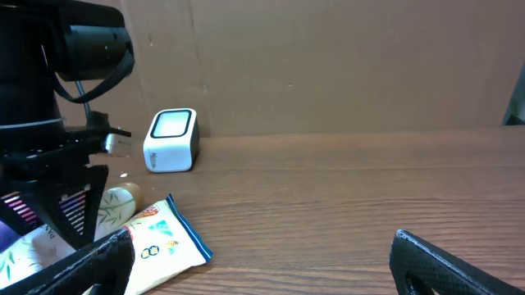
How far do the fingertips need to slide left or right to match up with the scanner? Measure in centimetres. left by 16.6 cm
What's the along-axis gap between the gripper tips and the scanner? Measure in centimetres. about 38.0 cm
